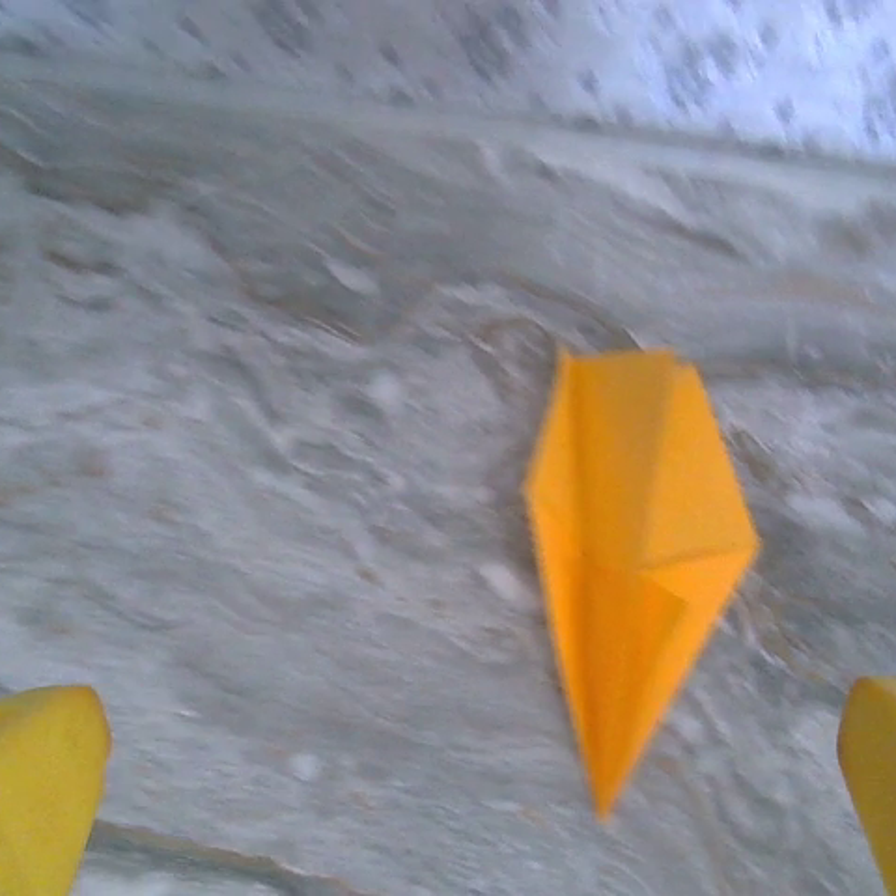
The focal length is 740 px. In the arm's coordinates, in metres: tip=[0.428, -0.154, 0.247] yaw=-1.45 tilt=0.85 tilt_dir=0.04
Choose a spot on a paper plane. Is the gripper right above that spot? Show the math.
Paper plane: pixel (637, 560)
Where the gripper would land: (418, 747)
Offset right in the picture ~ 0.086 m
Offset up in the picture ~ 0.071 m
Picture right, in the arm's axes = (cos(yaw), sin(yaw)) = (cos(-1.45), sin(-1.45)) = (0.121, -0.993)
Picture up, in the arm's axes = (-sin(yaw), cos(yaw)) = (0.993, 0.121)
Move = offset right * picture right + offset up * picture up = 0.086 * (0.121, -0.993) + 0.071 * (0.993, 0.121) = (0.081, -0.077) m
New position = tip + move = (0.428, -0.154) + (0.081, -0.077) = (0.509, -0.231) m
Length of the move = sqrt(0.081**2 + (-0.077)**2) = 0.112 m
Lined up (within 0.02 m)? 0.112 >= 0.02, so no
